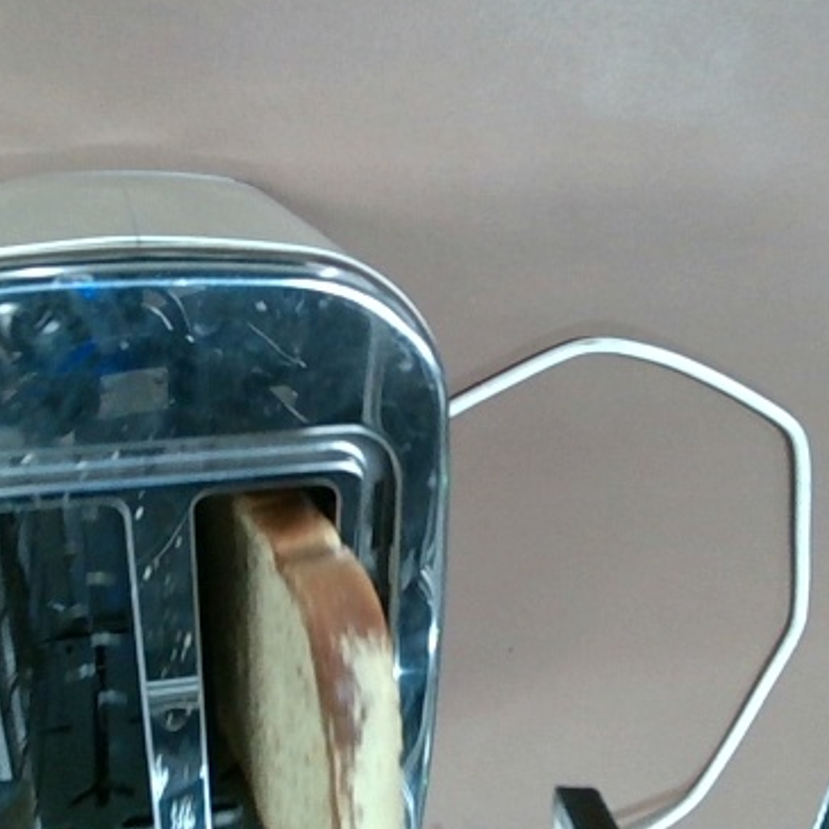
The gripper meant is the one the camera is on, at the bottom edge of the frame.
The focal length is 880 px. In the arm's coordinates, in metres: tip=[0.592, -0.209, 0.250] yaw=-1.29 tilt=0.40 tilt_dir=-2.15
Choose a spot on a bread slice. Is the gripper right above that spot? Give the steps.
Bread slice: pixel (300, 634)
Where the gripper would land: (236, 597)
Gap right in the image ~ 0.010 m
Gap up in the image ~ 0.007 m (measured parallel to the ground, though from here the point appears below the landing spot)
Image right, in the arm's axes = (cos(yaw), sin(yaw)) = (cos(-1.29), sin(-1.29)) = (0.277, -0.961)
Image up, in the arm's axes = (-sin(yaw), cos(yaw)) = (0.961, 0.277)
Move = gap right * image right + gap up * image up = 0.010 * (0.277, -0.961) + 0.007 * (0.961, 0.277) = (0.009, -0.008) m
New position = tip + move = (0.592, -0.209) + (0.009, -0.008) = (0.601, -0.217) m
Length of the move = sqrt(0.009**2 + (-0.008)**2) = 0.012 m
Lined up (within 0.02 m)? 0.012 < 0.02, so yes
